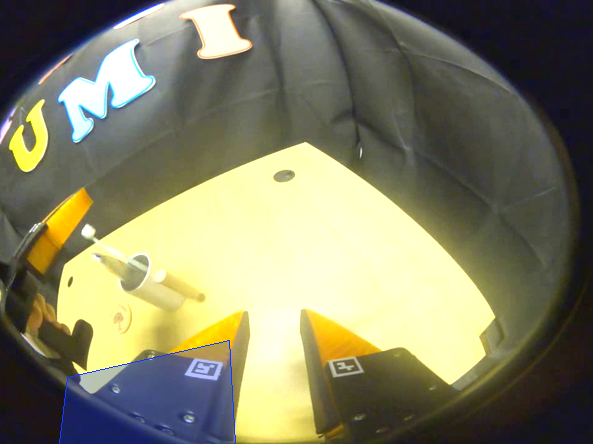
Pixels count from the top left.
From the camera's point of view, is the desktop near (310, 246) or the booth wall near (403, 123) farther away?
booth wall
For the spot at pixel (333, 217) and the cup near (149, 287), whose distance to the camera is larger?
spot at pixel (333, 217)
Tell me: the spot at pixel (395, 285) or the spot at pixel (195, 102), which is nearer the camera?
spot at pixel (395, 285)
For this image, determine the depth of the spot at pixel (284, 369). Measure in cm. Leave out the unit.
19
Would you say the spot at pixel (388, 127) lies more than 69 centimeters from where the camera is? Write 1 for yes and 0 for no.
0
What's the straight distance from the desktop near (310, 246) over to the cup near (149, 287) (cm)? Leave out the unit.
26
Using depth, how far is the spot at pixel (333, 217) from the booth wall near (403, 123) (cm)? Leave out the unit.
37
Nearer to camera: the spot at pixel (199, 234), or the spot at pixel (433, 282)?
spot at pixel (433, 282)
